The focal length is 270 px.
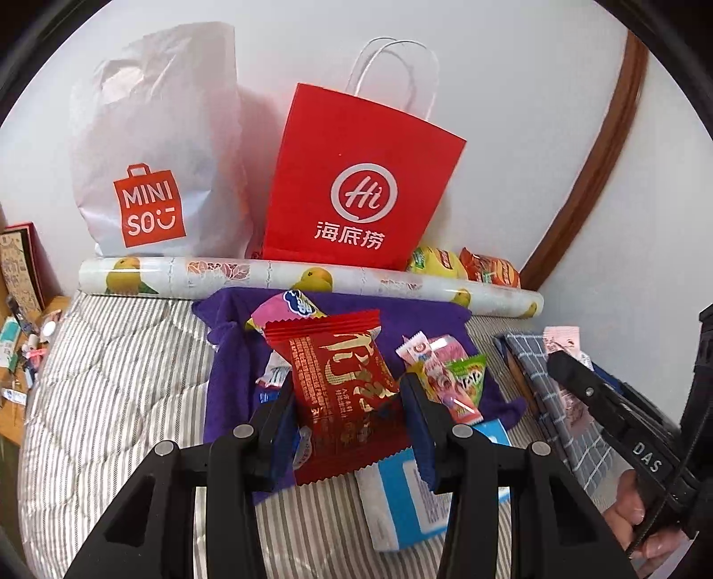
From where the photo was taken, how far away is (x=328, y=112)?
239 millimetres

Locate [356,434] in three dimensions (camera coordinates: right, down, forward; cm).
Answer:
(0.2, 4.8, 9.7)

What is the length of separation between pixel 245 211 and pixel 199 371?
0.210m

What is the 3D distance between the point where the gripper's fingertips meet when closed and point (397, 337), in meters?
0.252

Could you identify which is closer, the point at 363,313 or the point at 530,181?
the point at 363,313

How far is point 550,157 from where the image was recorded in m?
0.425

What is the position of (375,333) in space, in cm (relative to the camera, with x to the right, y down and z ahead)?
(1.1, 1.1, 12.4)

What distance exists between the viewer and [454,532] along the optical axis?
0.140ft

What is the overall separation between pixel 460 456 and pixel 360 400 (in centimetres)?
4.2

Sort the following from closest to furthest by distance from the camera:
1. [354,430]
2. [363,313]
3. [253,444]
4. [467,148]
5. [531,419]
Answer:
[253,444] < [354,430] < [363,313] < [531,419] < [467,148]

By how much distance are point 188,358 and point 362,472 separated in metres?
0.212

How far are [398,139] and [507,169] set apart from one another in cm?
32.9

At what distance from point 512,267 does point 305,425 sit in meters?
0.657

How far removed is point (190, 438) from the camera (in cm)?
19.9

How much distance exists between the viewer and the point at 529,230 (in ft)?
1.899

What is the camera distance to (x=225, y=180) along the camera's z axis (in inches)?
10.26

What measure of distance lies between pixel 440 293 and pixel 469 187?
0.245 meters

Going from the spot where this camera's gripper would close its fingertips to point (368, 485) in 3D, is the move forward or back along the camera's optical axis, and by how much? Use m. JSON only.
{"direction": "forward", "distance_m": 0.064}

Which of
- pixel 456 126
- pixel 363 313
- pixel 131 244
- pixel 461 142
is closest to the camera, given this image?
pixel 363 313

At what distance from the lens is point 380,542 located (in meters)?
0.163

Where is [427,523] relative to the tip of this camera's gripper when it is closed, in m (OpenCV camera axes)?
(0.057, 0.128, 0.024)

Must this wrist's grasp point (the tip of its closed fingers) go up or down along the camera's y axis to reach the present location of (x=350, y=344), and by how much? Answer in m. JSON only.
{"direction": "up", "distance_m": 0.021}

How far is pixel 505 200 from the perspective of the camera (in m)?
0.504

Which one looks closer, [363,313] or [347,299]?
[363,313]

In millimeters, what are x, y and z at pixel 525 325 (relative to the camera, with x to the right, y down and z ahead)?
(397, 37, 536)

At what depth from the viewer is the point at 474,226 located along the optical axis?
54.3cm

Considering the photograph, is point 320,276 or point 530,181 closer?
point 320,276
